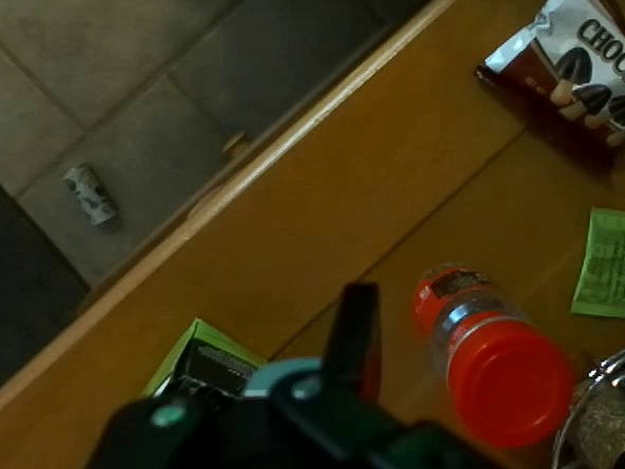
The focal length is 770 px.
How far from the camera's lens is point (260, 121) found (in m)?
1.33

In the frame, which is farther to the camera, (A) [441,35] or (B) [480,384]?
(A) [441,35]

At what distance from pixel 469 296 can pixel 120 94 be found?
1035 mm

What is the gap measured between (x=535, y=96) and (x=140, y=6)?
1003 mm

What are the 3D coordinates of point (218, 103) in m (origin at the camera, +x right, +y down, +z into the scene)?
(-0.150, -0.217, 1.319)

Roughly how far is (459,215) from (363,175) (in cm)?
6.1

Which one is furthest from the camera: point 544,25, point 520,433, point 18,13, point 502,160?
point 18,13

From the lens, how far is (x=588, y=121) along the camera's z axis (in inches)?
16.16

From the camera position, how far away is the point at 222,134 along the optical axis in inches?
52.34

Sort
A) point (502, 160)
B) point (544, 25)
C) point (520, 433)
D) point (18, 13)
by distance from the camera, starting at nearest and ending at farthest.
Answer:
point (520, 433), point (544, 25), point (502, 160), point (18, 13)

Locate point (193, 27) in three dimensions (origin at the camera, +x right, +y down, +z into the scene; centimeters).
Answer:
(-18.8, -33.5, 129.5)

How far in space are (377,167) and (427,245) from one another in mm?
54

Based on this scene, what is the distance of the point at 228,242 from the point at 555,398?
20.3 centimetres

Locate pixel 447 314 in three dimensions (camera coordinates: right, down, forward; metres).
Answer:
(0.068, 0.041, 0.385)

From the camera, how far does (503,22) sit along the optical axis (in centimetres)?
41.8

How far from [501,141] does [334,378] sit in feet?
1.10

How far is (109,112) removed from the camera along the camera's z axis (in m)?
1.32

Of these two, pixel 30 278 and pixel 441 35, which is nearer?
pixel 441 35

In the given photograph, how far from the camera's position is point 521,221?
0.44 m

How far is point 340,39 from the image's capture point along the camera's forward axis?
4.261 ft

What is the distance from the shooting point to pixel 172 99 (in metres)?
1.32

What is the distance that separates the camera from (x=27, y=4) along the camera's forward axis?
4.238 feet
